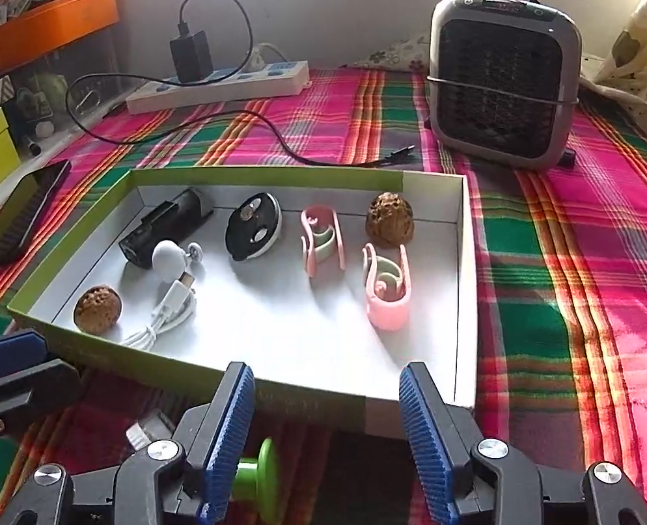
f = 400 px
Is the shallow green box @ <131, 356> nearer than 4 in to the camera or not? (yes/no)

No.

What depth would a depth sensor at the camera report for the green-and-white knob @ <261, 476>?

About 4.6 in.

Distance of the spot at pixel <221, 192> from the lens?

Close to 10.5 in.

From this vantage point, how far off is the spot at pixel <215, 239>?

About 10.0 in from the camera.

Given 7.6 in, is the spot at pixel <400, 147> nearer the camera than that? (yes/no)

No.

